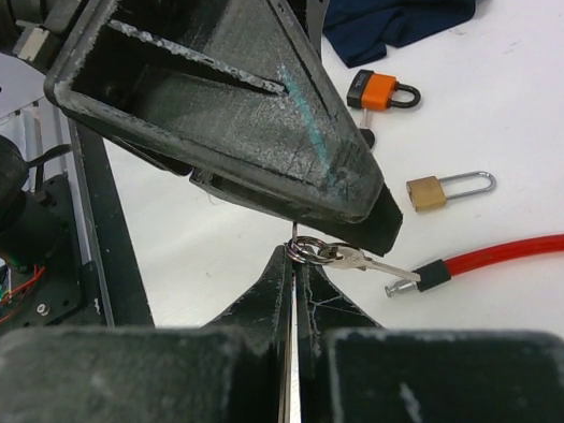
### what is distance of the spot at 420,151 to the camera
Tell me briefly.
The camera is separated from the spot at 420,151 by 39.1 centimeters.

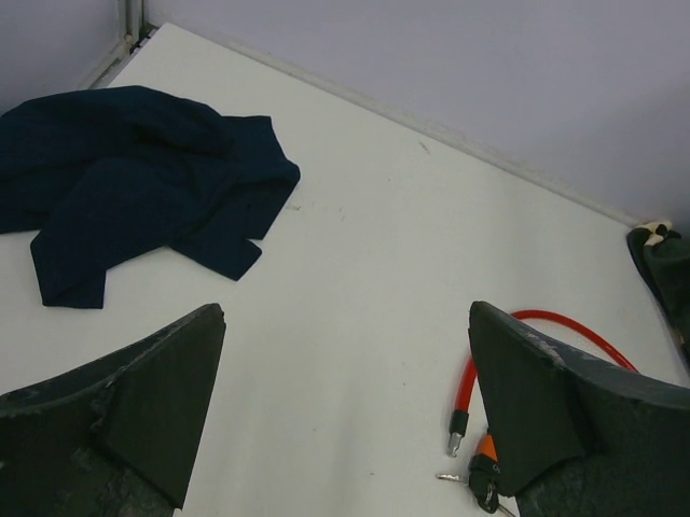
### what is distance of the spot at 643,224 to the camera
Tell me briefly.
The camera is separated from the spot at 643,224 by 82.3 centimeters.

